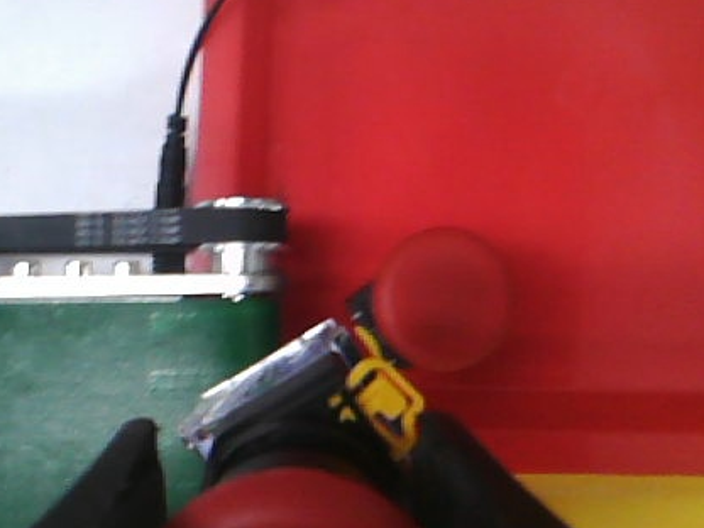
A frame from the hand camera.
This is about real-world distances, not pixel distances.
Q: Can you estimate how far the point at (647, 418) is from the point at (354, 379)?
A: It's about 19.4 cm.
Q: Find the depth of the point at (456, 276).
A: It's 22.7 cm away.
Q: So how far is the point at (298, 352) from the point at (456, 276)?
A: Estimated: 9.3 cm.
Q: The point at (334, 254) and the point at (119, 66): distance?
A: Around 10.4 cm, point to point.
Q: Find the depth of the point at (354, 379).
A: It's roughly 12.3 cm from the lens.
Q: Which is closer to the camera if you compare the point at (525, 408) and the point at (298, 352)?
A: the point at (298, 352)
Q: Camera-to-point at (119, 66) range?
A: Depth: 29.8 cm.
